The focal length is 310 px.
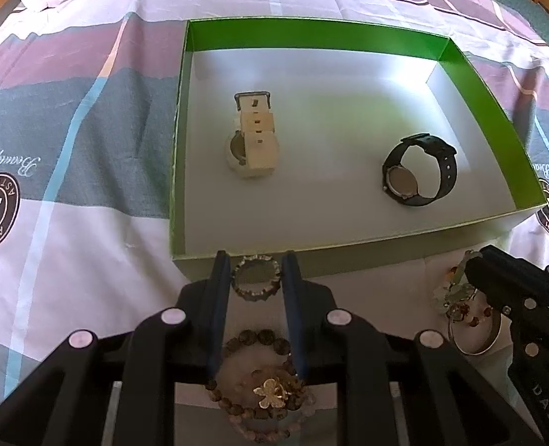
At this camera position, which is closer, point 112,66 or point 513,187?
point 513,187

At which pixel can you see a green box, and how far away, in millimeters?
(318,35), 240 millimeters

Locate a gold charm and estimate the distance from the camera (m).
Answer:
[271, 395], 0.170 m

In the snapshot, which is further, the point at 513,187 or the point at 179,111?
the point at 513,187

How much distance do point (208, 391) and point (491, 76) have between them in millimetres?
531

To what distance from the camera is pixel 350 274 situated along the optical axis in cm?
21.6

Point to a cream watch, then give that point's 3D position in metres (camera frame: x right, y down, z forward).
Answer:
(252, 137), at (-0.014, -0.054, 0.187)

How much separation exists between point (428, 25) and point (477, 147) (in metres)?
0.288

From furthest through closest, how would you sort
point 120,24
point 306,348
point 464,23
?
point 464,23, point 120,24, point 306,348

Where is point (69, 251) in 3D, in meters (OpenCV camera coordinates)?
(-0.156, 0.027, 0.197)

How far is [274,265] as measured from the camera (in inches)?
5.12

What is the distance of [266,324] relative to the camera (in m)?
0.197

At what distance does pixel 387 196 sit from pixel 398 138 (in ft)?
0.226

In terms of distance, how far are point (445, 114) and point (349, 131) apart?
0.432ft

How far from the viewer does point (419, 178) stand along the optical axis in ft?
0.836

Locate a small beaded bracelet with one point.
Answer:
[256, 278]

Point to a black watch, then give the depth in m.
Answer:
[420, 171], 0.258 m

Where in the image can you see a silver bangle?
(475,337)

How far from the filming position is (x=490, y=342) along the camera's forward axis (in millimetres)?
200

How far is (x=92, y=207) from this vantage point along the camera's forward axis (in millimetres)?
212

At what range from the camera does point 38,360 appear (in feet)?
0.528

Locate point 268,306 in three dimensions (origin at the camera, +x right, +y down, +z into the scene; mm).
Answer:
(-4, 56, 202)

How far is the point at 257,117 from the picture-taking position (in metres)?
0.191
